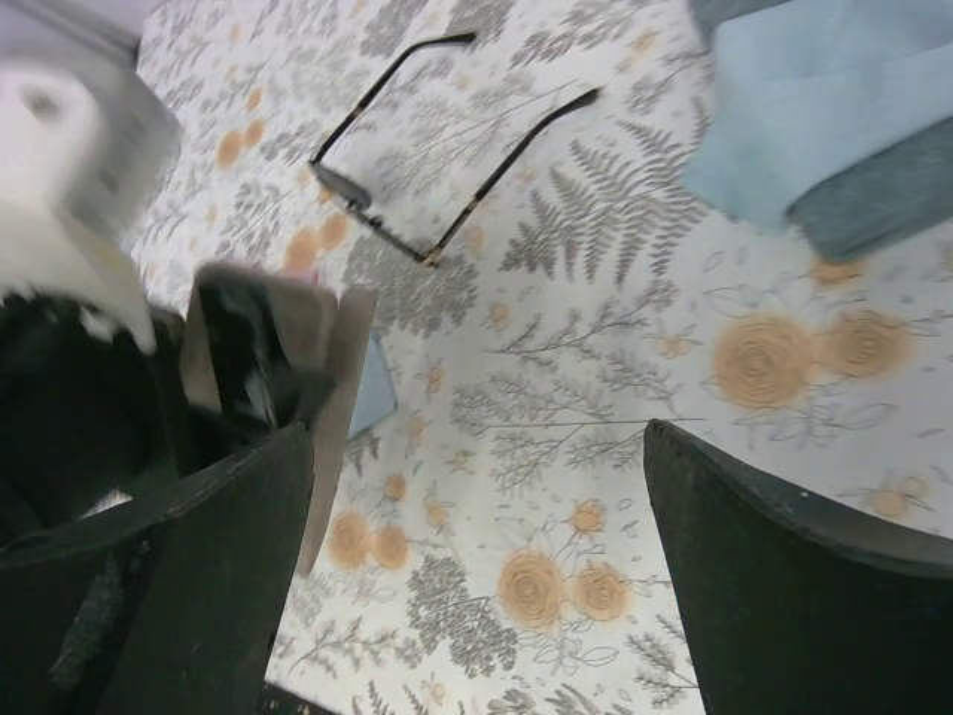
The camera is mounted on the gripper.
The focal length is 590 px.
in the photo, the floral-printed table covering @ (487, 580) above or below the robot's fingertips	Below
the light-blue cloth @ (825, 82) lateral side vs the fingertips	Right
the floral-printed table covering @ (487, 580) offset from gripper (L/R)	Right 0.2 inches
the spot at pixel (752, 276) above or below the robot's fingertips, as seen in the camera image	Above
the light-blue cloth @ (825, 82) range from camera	9.6 inches
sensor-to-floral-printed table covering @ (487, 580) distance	13.5 inches
